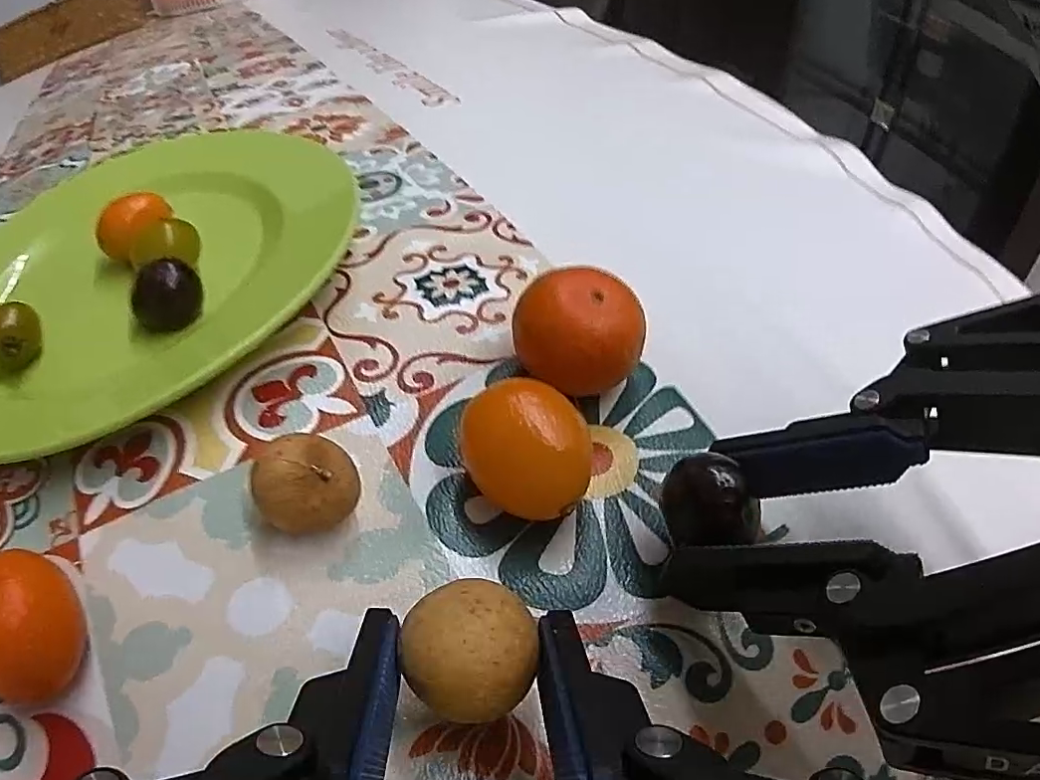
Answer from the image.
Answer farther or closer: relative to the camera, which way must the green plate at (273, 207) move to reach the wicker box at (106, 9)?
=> Farther.
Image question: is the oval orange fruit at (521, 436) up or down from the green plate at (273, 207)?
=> Down.
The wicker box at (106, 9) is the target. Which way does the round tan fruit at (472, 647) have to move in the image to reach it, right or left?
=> Left.
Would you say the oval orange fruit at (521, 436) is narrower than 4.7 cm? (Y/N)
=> Y.
